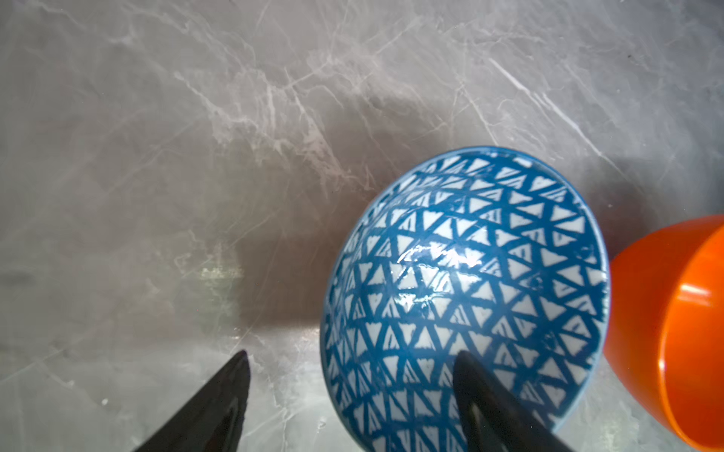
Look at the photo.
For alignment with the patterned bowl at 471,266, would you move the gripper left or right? right
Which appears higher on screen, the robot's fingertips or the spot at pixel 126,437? the robot's fingertips
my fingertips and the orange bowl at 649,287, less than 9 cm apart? no
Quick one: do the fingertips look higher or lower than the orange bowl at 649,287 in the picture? lower
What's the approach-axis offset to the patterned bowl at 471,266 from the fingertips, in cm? 4.7 cm
